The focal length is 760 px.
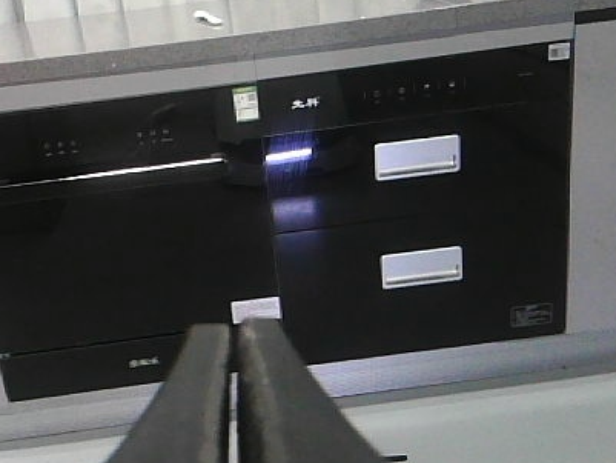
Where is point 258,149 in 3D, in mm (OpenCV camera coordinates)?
(-93, -154, 1441)

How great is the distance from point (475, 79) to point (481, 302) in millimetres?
471

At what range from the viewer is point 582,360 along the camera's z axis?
5.718 ft

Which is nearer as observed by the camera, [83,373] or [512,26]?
[512,26]

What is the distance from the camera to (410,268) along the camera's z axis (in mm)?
1589

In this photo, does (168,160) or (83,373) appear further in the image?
(83,373)

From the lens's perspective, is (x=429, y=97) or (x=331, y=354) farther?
(x=331, y=354)

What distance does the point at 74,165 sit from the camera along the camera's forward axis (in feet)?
4.585

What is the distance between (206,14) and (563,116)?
28.65 inches

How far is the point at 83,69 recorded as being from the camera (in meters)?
1.327

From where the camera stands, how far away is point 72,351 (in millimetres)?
1547

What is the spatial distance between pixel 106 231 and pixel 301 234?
0.383 metres

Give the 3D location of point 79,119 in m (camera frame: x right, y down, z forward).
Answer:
(-0.420, -0.205, 1.365)

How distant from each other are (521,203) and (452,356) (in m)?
0.362

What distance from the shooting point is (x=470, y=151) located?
150.5 centimetres

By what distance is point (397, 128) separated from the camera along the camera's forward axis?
1467 mm

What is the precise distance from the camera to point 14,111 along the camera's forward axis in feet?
4.392

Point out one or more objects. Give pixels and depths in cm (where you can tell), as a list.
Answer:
- grey worktop [60, 42]
- pale floor [615, 457]: 149.7 cm
- black oven [109, 257]: 147.4 cm
- spoon [208, 19]: 152.6 cm
